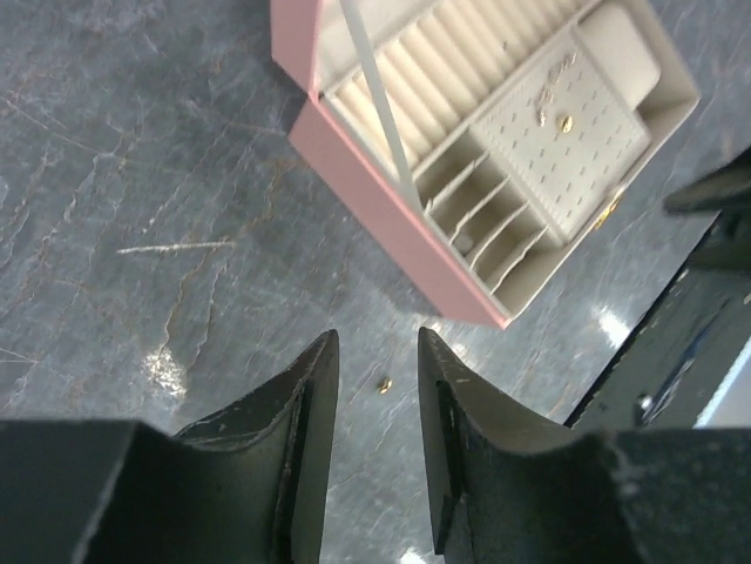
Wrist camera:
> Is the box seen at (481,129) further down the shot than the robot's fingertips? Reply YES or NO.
NO
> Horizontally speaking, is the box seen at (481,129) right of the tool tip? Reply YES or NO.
YES
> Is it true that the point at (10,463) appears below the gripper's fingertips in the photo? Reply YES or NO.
YES
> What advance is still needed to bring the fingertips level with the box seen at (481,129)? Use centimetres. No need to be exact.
16 centimetres
